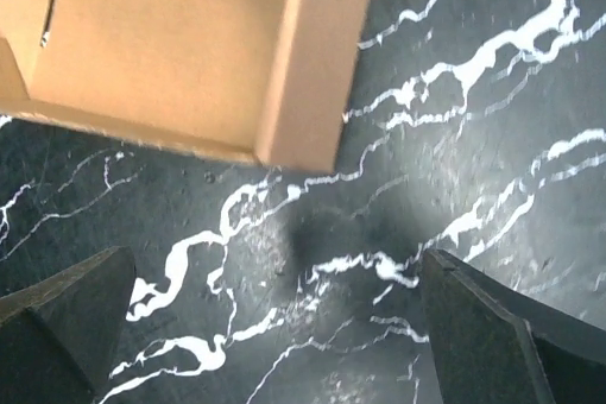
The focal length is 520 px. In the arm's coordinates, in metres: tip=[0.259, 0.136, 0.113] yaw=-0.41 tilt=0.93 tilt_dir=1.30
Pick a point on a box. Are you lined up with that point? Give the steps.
Box: at (152, 39)
Spot straight below the gripper: (319, 245)
Error right in the picture ~ -0.079 m
Error up in the picture ~ 0.101 m
Picture right, in the arm's axes = (cos(yaw), sin(yaw)) = (cos(-0.41), sin(-0.41)) = (0.917, -0.399)
Picture up, in the arm's axes = (-sin(yaw), cos(yaw)) = (0.399, 0.917)
Move = error right * picture right + error up * picture up = -0.079 * (0.917, -0.399) + 0.101 * (0.399, 0.917) = (-0.032, 0.124) m
New position = tip + move = (0.259, 0.136) + (-0.032, 0.124) = (0.227, 0.260) m
Length of the move = sqrt((-0.032)**2 + 0.124**2) = 0.128 m
Lined up (within 0.02 m)? 0.128 >= 0.02, so no
